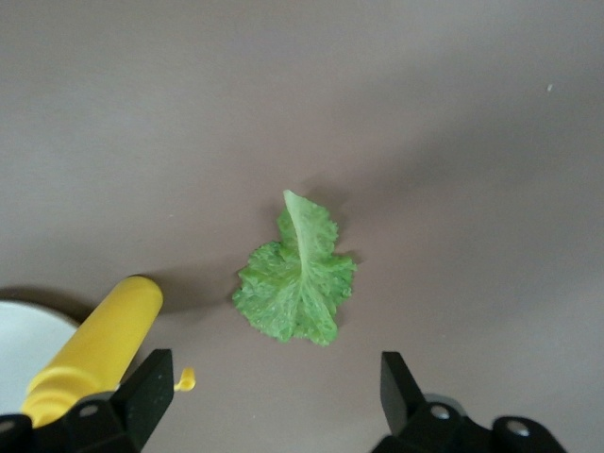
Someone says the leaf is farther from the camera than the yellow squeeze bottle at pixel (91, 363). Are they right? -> Yes.
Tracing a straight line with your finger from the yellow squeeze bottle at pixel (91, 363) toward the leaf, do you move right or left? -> Right.
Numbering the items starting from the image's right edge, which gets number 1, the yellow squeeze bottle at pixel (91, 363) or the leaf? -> The leaf.
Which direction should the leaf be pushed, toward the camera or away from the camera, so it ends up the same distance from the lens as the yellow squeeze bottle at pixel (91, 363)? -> Toward the camera.
